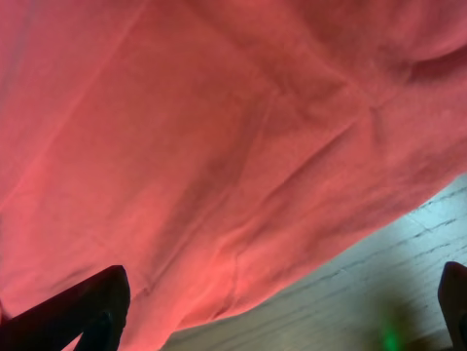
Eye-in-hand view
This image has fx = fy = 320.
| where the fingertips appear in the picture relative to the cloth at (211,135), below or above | below |
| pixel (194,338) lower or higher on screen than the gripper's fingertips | lower |
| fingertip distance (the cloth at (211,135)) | 0.12 m |
